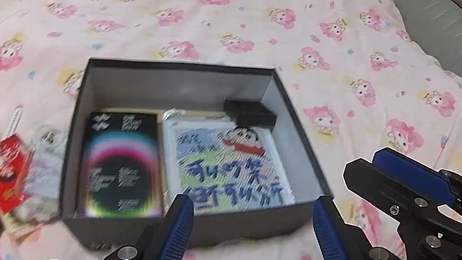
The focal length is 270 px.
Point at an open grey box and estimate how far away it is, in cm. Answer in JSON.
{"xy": [299, 131], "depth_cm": 37.4}
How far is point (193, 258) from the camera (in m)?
0.306
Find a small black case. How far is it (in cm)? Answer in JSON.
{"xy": [250, 113], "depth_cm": 42.0}
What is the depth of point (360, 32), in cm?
71.7
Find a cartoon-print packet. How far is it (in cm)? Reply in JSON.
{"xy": [228, 168], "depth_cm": 36.7}
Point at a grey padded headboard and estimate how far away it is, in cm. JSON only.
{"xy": [452, 20], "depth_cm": 65.8}
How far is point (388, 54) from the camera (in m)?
0.683
